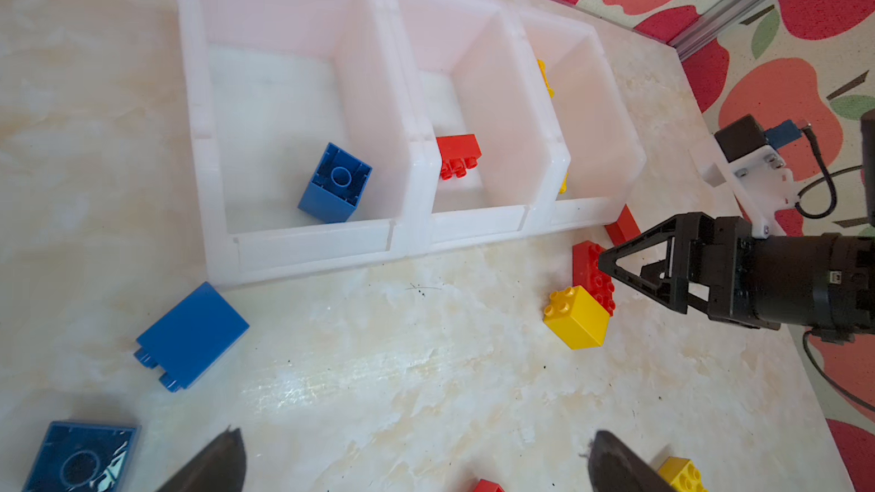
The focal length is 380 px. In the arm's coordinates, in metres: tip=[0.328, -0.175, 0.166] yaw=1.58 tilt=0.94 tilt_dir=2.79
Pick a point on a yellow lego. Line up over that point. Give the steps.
Yellow lego: pixel (575, 315)
Going straight down, the gripper lands at: (298, 423)
Offset right in the image: about 0.210 m
Offset up in the image: about 0.071 m
Image right, in the arm's axes = (cos(yaw), sin(yaw)) = (cos(1.58), sin(1.58)) = (-0.009, 1.000)
Image up, in the arm's axes = (-sin(yaw), cos(yaw)) = (-1.000, -0.009)
Move = offset right * image right + offset up * image up = 0.210 * (-0.009, 1.000) + 0.071 * (-1.000, -0.009) = (-0.073, 0.209) m
New position = tip + move = (0.328, -0.175) + (-0.073, 0.209) = (0.255, 0.034) m
Distance to move = sqrt((-0.073)^2 + 0.209^2) = 0.221 m
Lined up before moving (within 0.02 m)? 0.221 >= 0.02, so no
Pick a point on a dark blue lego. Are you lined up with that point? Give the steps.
Dark blue lego: pixel (79, 468)
Going straight down, the gripper lands at: (298, 423)
Offset right in the image: about -0.094 m
Offset up in the image: about -0.013 m
Image right, in the arm's axes = (cos(yaw), sin(yaw)) = (cos(1.58), sin(1.58)) = (-0.009, 1.000)
Image up, in the arm's axes = (-sin(yaw), cos(yaw)) = (-1.000, -0.009)
Move = offset right * image right + offset up * image up = -0.094 * (-0.009, 1.000) + (-0.013) * (-1.000, -0.009) = (0.014, -0.094) m
New position = tip + move = (0.328, -0.175) + (0.014, -0.094) = (0.342, -0.269) m
Distance to move = sqrt(0.014^2 + (-0.094)^2) = 0.095 m
Lined up (within 0.02 m)? 0.095 >= 0.02, so no
